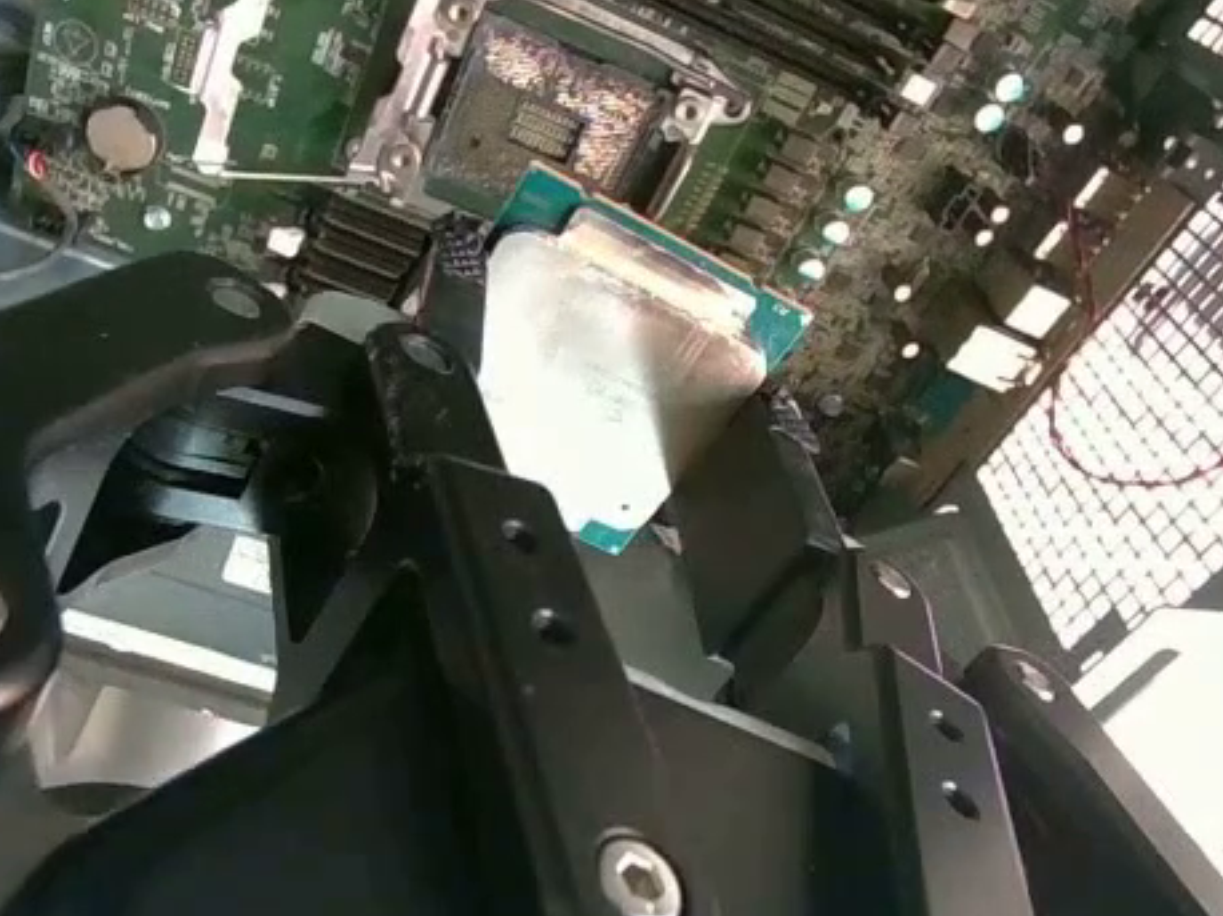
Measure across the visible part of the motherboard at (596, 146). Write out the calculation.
Physical span ≈ 31.7 cm
Edge pixels: (44, 146), (1141, 146)
Apparent span = 1141 − 44 = 1097 px
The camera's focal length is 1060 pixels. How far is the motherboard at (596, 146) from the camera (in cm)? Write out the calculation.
Distance from the camera = focal length × physical span / apparent span = 1060 × 31.7 / 1097 = 30.6 cm
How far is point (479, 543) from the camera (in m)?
0.082
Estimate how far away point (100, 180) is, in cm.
32.1
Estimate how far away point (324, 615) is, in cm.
9.9
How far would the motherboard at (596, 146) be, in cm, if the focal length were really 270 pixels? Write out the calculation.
Distance from the camera = focal length × physical span / apparent span = 270 × 31.7 / 1097 = 7.8 cm
